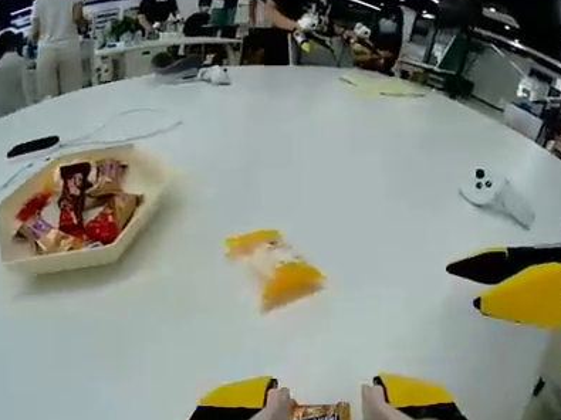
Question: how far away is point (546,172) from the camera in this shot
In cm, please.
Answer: 62.8

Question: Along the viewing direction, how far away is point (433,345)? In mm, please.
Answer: 184

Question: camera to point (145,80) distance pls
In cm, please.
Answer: 82.9

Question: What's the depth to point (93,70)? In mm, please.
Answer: 1965

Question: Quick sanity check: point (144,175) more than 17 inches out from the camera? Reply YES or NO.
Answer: NO

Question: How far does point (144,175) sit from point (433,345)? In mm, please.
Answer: 335

